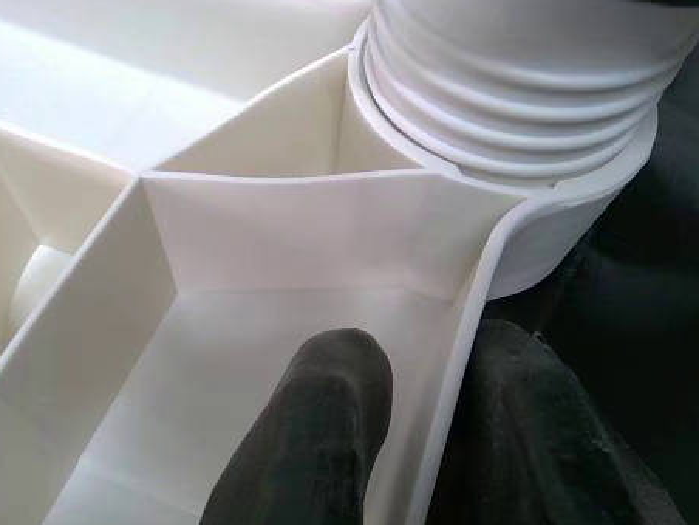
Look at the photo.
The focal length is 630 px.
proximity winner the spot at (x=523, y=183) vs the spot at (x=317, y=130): spot at (x=523, y=183)
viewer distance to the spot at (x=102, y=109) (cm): 16.9
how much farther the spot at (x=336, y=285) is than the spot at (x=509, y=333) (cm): 4.5
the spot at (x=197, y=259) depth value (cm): 12.9
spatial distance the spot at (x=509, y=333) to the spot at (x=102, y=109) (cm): 13.1
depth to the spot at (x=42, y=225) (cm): 13.9
